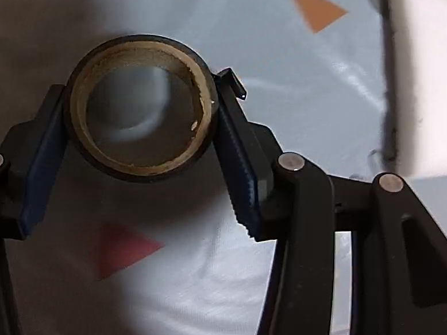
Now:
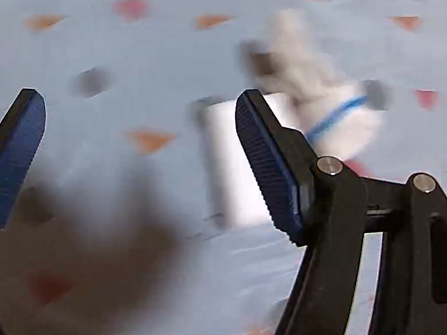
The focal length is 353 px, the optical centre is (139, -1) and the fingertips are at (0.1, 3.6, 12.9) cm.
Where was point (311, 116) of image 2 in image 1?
out of view
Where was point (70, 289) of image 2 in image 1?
[151, 255]
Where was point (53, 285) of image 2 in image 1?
[125, 246]
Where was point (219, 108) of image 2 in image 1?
out of view
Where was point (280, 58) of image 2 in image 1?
out of view
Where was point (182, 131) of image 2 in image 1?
[357, 7]
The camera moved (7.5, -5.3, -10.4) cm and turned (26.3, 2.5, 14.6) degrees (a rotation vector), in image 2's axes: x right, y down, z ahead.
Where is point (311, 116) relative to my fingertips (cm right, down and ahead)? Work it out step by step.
Same point in image 1: out of view, so can't triangulate
Depth ≈ 21.6 cm
Right of the camera ≈ 12.0 cm
Down from the camera ≈ 8.2 cm
Offset = (right, down, depth) − fingertips = (12.0, 8.2, 21.6) − (0.1, 3.6, 12.9) = (11.9, 4.6, 8.7) cm
Between the fingers? no
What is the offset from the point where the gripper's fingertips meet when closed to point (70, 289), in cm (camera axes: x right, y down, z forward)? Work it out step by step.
Same point in image 1: (151, 255)
Lens distortion: too large to triangulate
Depth ≈ 16.1 cm
Right of the camera ≈ -4.3 cm
Down from the camera ≈ 18.1 cm
Offset = (right, down, depth) − fingertips = (-4.3, 18.1, 16.1) − (0.1, 3.6, 12.9) = (-4.4, 14.5, 3.2) cm
Between the fingers? no
